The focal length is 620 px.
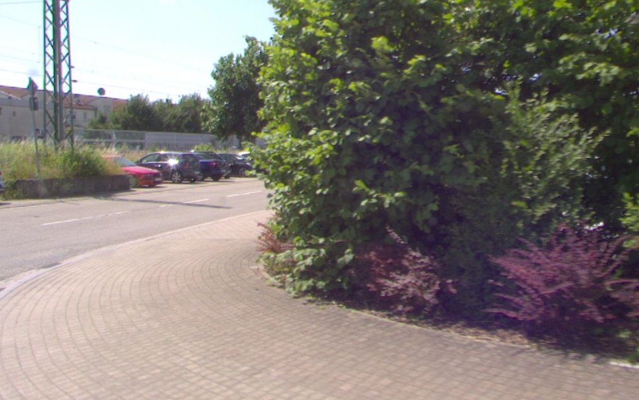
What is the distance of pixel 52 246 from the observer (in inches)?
456

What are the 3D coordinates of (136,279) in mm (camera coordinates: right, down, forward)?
(-2164, 909, 7940)

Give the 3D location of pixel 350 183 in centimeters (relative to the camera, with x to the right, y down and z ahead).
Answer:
(33, -16, 623)

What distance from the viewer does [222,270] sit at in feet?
26.5

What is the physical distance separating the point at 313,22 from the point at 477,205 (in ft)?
8.66

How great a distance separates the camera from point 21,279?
27.4ft

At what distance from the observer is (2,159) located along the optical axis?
22590 mm

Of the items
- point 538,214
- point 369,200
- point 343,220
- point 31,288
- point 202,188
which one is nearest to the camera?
point 538,214

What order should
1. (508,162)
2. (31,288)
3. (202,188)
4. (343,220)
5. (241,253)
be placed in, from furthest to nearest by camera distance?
(202,188) > (241,253) > (31,288) > (343,220) > (508,162)

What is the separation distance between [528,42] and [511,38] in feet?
2.90

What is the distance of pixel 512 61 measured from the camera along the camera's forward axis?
607 cm

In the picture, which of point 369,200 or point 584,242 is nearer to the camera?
point 584,242

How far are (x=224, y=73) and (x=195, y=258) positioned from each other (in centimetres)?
3218

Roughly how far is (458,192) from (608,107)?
170cm

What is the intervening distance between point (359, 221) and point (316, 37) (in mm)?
1883

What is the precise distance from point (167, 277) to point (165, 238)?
4.29 meters

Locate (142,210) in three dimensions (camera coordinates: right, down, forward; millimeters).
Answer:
(-4704, 246, 17707)

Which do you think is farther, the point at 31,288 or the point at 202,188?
the point at 202,188

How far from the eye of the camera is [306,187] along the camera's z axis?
21.9 feet

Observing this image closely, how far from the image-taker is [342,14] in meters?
5.83

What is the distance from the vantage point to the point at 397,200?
5.54 meters

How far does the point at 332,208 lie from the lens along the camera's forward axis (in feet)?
21.2

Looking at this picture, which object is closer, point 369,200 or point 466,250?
point 466,250
